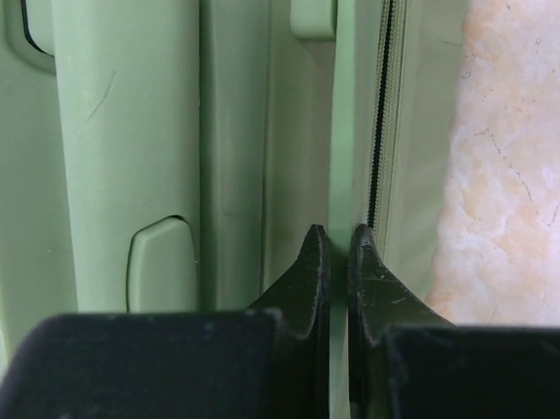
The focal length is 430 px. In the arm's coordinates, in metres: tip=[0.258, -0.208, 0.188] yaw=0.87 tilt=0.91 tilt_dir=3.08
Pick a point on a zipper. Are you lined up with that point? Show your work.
Zipper: pixel (391, 42)
Where the gripper would land if lowered straight down: (497, 176)
Gap right in the picture ≈ -0.008 m
Gap up in the picture ≈ 0.072 m
Picture right, in the arm's axes = (cos(yaw), sin(yaw)) = (cos(0.87), sin(0.87)) = (0.645, 0.764)
Picture up, in the arm's axes = (-sin(yaw), cos(yaw)) = (-0.764, 0.645)
Move = gap right × picture right + gap up × picture up = -0.008 × (0.645, 0.764) + 0.072 × (-0.764, 0.645) = (-0.060, 0.040) m
Target = tip + move = (0.258, -0.208) + (-0.060, 0.040) = (0.198, -0.168) m
Length of the move = √((-0.060)² + 0.040²) = 0.072 m
Lined up (within 0.02 m)? 0.072 ≥ 0.02, so no
